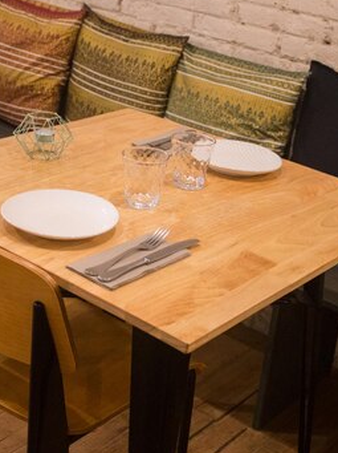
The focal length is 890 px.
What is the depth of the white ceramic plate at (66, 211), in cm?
185.0
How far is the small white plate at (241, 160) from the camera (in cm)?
226.8
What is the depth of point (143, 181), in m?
1.977
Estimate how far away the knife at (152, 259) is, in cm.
171.5
